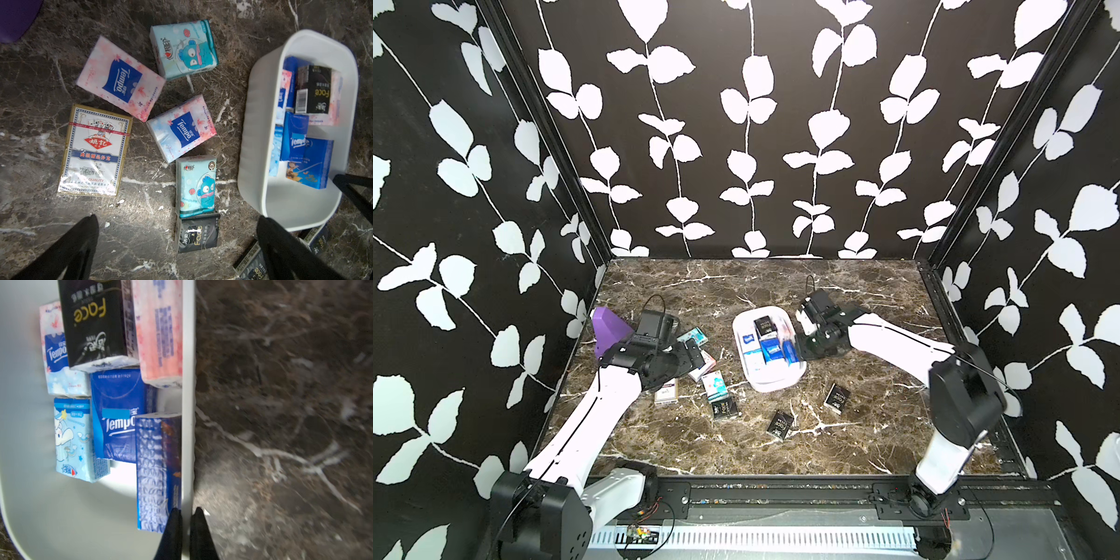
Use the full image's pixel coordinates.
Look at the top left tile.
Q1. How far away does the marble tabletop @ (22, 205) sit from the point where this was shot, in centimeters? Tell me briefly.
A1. The depth of the marble tabletop @ (22, 205) is 16 cm.

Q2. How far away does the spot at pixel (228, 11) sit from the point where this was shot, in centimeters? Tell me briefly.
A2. The depth of the spot at pixel (228, 11) is 22 cm.

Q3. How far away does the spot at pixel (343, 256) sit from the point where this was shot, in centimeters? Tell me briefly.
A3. The depth of the spot at pixel (343, 256) is 43 cm.

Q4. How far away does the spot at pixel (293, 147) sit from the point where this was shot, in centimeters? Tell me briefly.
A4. The depth of the spot at pixel (293, 147) is 25 cm.

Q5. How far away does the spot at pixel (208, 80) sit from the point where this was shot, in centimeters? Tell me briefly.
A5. The depth of the spot at pixel (208, 80) is 22 cm.

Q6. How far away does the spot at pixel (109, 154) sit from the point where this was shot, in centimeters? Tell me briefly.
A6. The depth of the spot at pixel (109, 154) is 17 cm.

